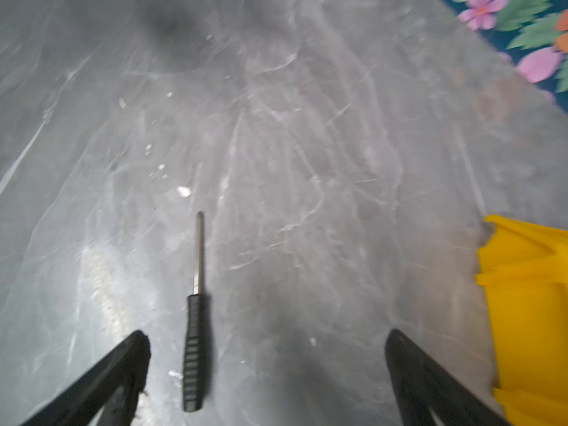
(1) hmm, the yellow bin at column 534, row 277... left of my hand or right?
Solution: Right
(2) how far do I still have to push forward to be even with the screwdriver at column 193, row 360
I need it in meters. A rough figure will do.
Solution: Around 0.05 m
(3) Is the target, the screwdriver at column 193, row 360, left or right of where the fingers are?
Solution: Left
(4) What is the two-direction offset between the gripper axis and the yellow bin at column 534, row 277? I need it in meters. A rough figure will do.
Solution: Right 0.22 m / down 0.05 m
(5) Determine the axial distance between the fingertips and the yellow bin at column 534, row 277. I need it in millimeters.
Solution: Around 81 mm
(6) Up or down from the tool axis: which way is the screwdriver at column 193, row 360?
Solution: Down
